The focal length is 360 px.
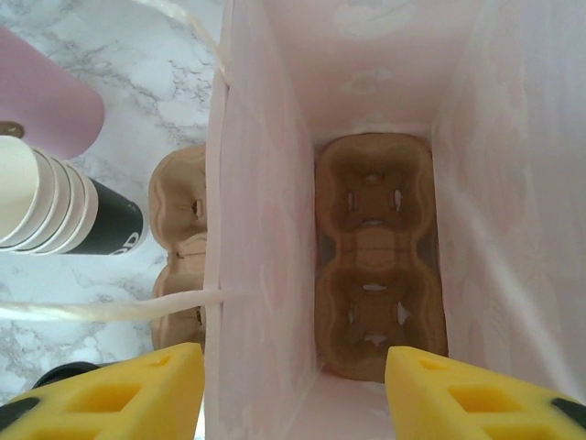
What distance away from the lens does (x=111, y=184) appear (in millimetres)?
439

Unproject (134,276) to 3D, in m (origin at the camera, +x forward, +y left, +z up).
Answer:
(0.408, 0.180, -0.060)

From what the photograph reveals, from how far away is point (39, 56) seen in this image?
15.17 inches

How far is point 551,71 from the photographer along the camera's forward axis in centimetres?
12.3

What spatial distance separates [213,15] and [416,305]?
418 mm

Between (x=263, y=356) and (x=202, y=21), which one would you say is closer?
(x=263, y=356)

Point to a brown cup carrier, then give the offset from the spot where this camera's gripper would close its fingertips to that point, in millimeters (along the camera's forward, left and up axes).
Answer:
(377, 257), offset (215, -72, 7)

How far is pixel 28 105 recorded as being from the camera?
371 millimetres

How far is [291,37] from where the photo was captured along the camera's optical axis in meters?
0.199

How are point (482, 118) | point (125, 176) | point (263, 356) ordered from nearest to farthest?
1. point (263, 356)
2. point (482, 118)
3. point (125, 176)

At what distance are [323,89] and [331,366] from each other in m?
0.220

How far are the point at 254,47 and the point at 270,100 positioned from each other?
0.101ft

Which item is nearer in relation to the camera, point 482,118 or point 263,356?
point 263,356

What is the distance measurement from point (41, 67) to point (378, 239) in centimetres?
39.0

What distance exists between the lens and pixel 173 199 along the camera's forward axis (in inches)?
14.30

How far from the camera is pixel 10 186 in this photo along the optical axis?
269mm

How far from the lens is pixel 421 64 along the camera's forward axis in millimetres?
228

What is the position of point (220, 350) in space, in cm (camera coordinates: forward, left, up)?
(10.7, 2.2, -3.8)
